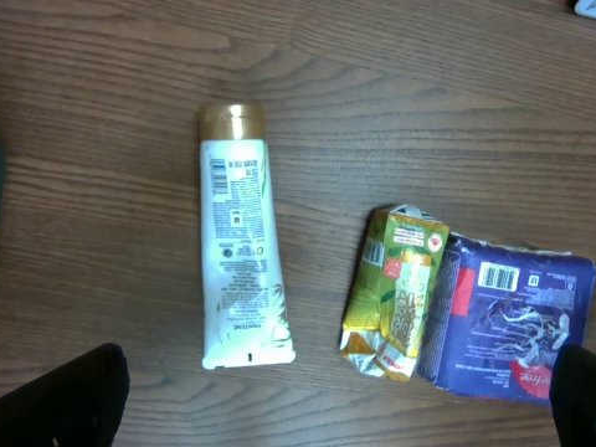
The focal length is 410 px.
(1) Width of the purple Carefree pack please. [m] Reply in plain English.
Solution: Somewhere near 0.130 m.
